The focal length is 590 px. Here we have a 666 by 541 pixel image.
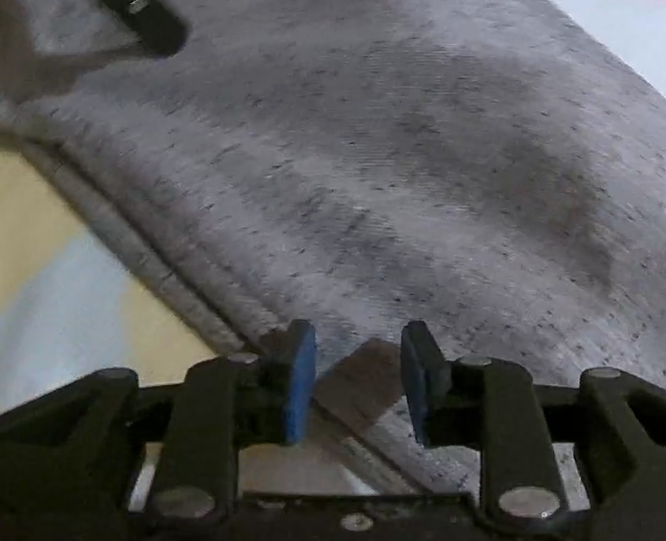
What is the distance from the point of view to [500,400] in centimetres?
8.5

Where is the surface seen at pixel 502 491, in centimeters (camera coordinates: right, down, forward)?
(1.8, 2.5, 6.0)

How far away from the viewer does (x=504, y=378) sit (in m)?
0.092

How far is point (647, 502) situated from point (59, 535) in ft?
0.204

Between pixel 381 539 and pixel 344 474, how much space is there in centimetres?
8.6

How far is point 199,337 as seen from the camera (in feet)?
0.514

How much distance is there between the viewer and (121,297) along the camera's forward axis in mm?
167

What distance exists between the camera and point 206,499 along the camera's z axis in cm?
6.0

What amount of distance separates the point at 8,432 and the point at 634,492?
79 millimetres

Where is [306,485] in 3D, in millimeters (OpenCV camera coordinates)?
(-7, 53, 139)

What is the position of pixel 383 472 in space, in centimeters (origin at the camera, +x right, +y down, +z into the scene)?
(1.2, 5.0, 13.8)

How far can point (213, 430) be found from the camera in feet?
0.247

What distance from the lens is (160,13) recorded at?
0.587 feet

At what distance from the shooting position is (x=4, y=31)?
7.68 inches

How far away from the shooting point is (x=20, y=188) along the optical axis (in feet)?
0.621

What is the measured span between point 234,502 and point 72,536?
0.018 m
